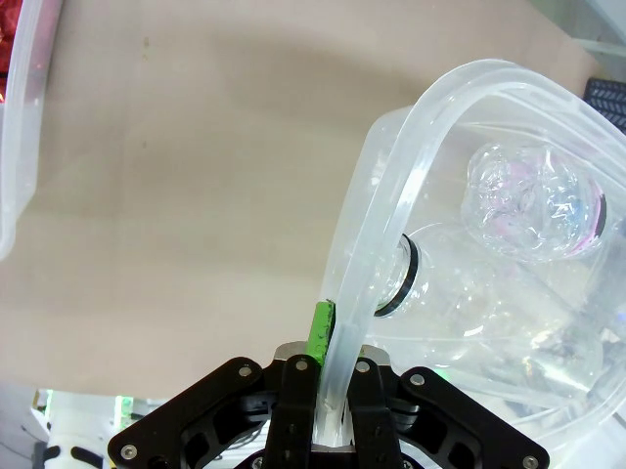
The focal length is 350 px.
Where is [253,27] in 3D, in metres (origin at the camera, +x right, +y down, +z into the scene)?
(-0.051, -0.183, 0.265)

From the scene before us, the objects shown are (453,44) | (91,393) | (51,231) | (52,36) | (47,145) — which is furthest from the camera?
(91,393)

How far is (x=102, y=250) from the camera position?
1.026 ft

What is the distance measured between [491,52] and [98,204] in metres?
0.449

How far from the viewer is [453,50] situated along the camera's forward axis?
0.321 meters

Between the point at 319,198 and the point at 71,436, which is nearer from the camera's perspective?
the point at 319,198

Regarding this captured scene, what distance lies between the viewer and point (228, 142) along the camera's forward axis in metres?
0.306

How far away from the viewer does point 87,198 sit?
11.30 inches

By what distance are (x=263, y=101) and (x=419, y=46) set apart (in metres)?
0.167

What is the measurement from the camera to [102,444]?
42.8cm

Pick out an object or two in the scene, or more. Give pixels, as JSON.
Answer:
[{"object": "crumpled bottle", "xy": [532, 200]}]

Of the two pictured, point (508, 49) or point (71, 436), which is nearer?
point (508, 49)

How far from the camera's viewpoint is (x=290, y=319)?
0.418 meters

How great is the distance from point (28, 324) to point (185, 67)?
0.344m

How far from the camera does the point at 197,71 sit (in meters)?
0.270

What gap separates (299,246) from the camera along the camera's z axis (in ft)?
1.231

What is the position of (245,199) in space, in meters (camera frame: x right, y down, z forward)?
(-0.065, -0.038, 0.336)

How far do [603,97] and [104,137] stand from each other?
63.1cm
